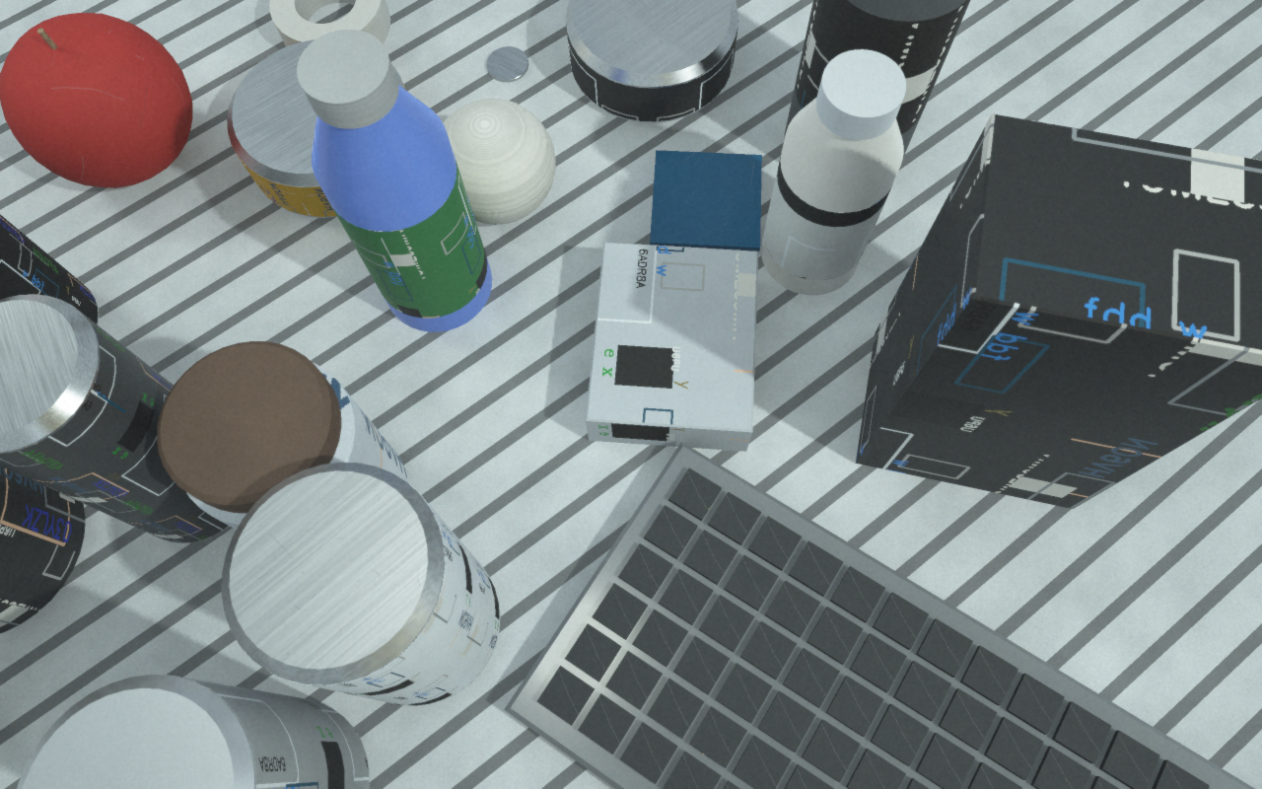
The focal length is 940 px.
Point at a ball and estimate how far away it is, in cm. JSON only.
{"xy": [501, 159], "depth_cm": 40.9}
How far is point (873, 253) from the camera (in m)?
0.45
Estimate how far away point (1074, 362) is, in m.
0.28
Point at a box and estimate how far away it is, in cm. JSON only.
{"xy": [674, 347], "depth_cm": 40.1}
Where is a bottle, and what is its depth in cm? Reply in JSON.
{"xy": [393, 183], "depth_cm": 33.3}
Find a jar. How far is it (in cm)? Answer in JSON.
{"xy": [259, 427], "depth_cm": 30.8}
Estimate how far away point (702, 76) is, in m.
0.45
